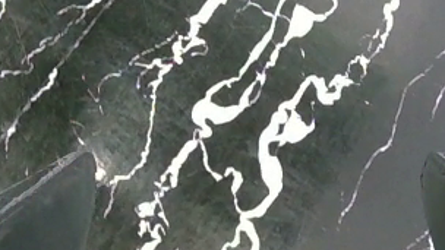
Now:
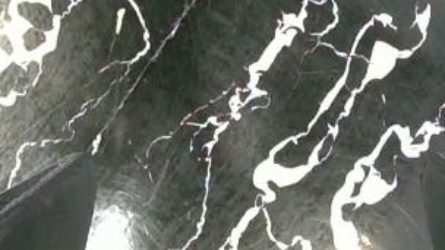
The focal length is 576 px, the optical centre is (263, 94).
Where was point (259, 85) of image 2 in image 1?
[199, 35]
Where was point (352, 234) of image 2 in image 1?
[276, 168]
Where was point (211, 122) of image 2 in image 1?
[156, 63]
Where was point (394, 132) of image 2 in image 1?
[312, 82]
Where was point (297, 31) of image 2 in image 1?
out of view
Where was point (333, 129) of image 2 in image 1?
[260, 76]
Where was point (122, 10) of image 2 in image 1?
out of view
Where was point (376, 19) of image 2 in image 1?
out of view
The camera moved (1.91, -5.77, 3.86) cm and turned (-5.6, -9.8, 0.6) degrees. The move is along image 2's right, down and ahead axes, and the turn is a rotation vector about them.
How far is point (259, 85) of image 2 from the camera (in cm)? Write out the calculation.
Match in image 1: (199, 35)
Lens distortion: small
Without the rotation = (199, 35) rotated by (5.6, 9.8, -0.6) degrees = (297, -22)
Shift in y = -22 - 85 = -107 px
Pixels from centre = -22 - 94 = -116 px
Depth = (focal length · move down - pixels from centre · move ahead) / shift = (576 · (-5.77) - (-116) · 3.86) / (-107) = (-3323.52 - (-447.76)) / (-107) = -2875.76 / (-107) = 26.9 cm
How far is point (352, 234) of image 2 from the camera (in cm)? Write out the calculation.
Match in image 1: (276, 168)
Lens distortion: small
Without the rotation = (276, 168) rotated by (5.6, 9.8, -0.6) degrees = (376, 111)
Shift in y = 111 - 234 = -123 px
Pixels from centre = 111 - 94 = 17 px
Depth = (focal length · move down - pixels from centre · move ahead) / shift = (576 · (-5.77) - 17 · 3.86) / (-123) = (-3323.52 - 65.62) / (-123) = -3389.14 / (-123) = 27.6 cm
